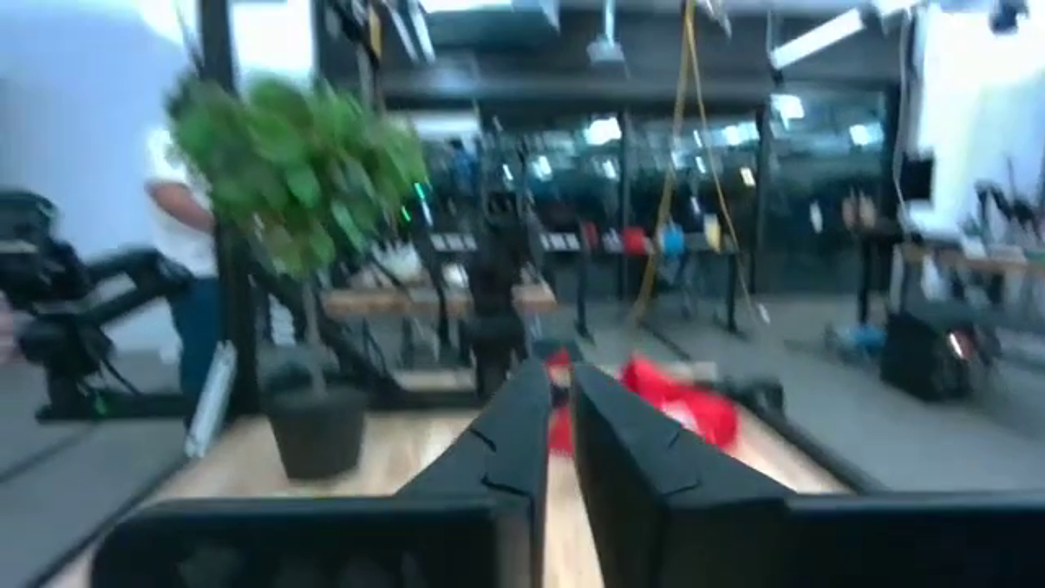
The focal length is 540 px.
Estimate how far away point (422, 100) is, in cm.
483.0
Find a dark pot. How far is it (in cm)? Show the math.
Position in the image: (317, 422)
Endpoints: (275, 436), (363, 431)
Size in pixels = √((363 - 275)² + (436 - 431)²) = 88 px
Physical size ≈ 9.0 cm
Depth = focal length × physical size / size in pixels = 540 × 9.0 / 88 = 55.2 cm
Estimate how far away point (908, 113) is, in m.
4.49
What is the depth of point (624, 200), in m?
4.93
